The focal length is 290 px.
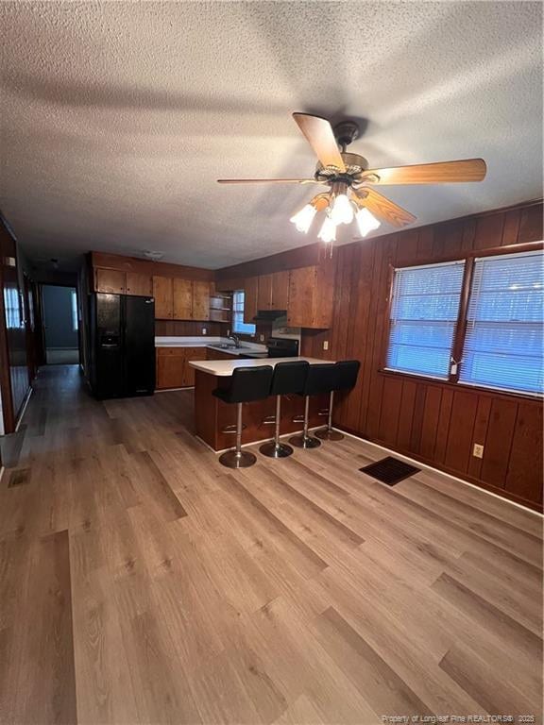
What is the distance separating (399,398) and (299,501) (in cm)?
168

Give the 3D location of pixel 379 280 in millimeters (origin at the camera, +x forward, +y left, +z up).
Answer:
(3453, -1264, 963)

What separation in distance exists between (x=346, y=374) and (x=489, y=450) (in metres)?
1.52

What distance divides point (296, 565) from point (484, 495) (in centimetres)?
195

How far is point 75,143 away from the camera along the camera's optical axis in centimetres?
180

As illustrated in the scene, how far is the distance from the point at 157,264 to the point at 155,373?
2.07 meters

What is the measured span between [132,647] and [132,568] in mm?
452

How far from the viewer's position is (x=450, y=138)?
1.62 metres

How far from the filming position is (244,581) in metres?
1.66

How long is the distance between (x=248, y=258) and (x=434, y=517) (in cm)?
442

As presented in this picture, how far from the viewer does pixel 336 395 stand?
13.1 feet

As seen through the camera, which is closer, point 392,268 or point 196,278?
point 392,268

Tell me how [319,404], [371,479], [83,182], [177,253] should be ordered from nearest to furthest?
[83,182] < [371,479] < [319,404] < [177,253]

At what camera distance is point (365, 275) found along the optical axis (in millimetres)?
3602

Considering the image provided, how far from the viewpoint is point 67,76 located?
1286 millimetres

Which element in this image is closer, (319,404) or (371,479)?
(371,479)

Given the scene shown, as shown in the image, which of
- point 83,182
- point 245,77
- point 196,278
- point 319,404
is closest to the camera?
point 245,77

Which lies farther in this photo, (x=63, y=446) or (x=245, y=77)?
(x=63, y=446)

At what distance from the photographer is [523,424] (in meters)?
2.45

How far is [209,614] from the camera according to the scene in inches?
57.4

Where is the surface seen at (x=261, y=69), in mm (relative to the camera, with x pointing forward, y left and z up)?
(1207, 45, 1208)

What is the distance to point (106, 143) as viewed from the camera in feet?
5.85

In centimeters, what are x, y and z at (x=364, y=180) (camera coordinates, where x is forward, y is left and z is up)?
(155, -49, 96)
